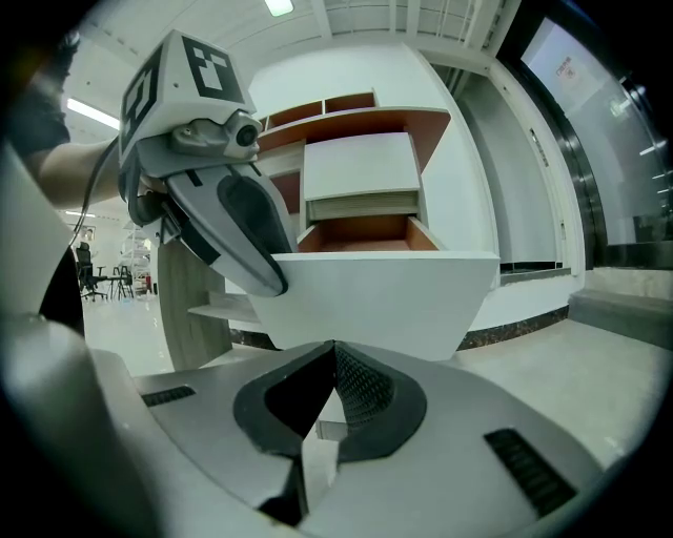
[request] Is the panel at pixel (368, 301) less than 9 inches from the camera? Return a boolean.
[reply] true
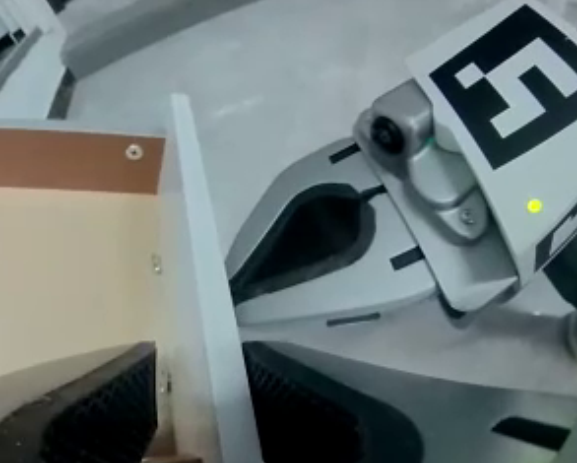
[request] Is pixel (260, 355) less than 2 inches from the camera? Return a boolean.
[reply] false
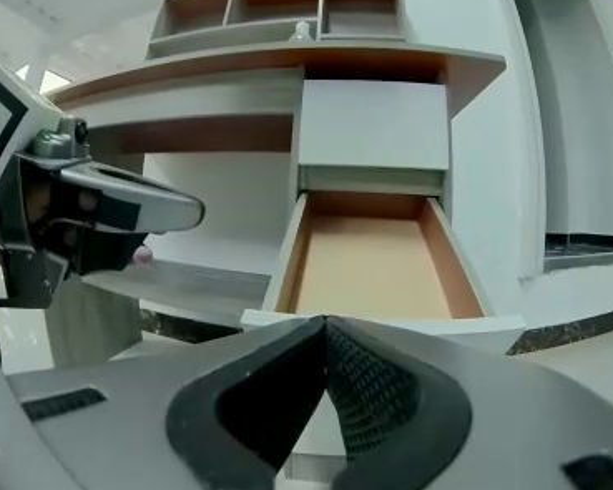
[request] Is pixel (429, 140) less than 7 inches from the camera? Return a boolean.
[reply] false
